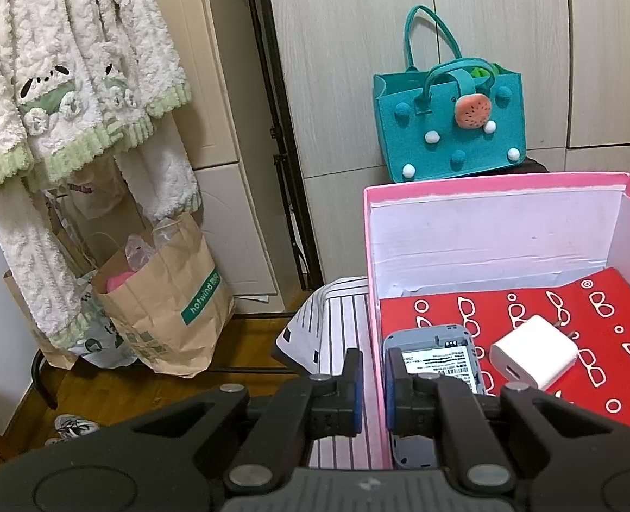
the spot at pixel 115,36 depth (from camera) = 28 inches.
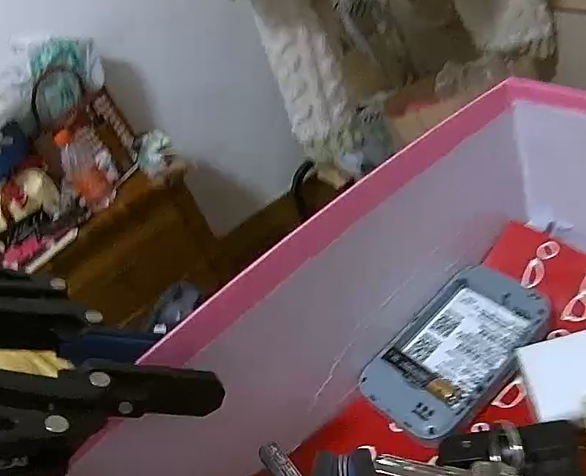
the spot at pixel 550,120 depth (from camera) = 10 inches.
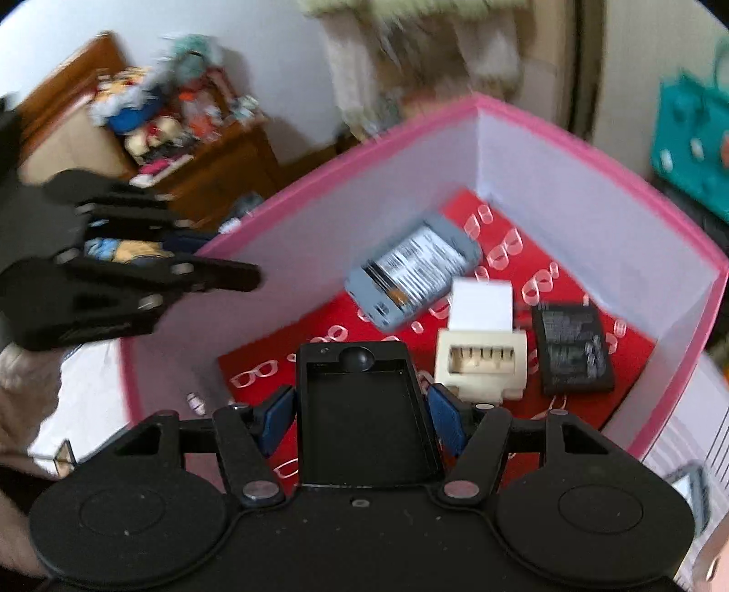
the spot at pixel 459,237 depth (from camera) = 10 inches.
